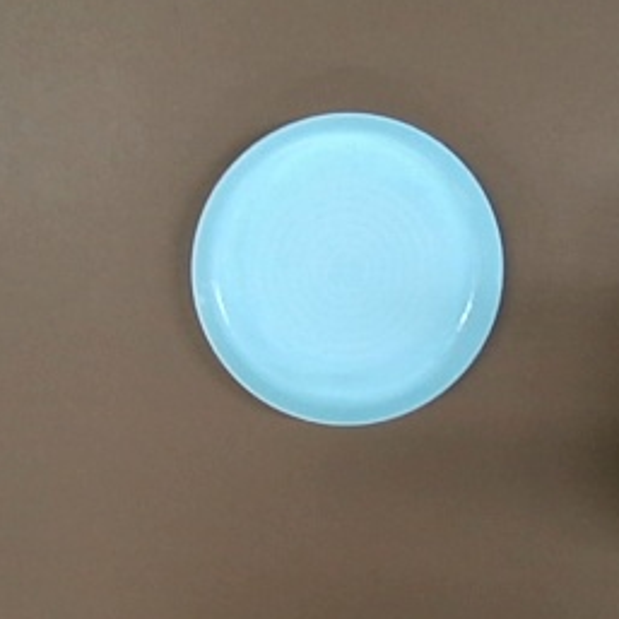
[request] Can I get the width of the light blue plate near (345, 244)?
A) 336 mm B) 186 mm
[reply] B
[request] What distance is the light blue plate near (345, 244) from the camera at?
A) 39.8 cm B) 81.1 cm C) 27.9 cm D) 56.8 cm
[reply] D
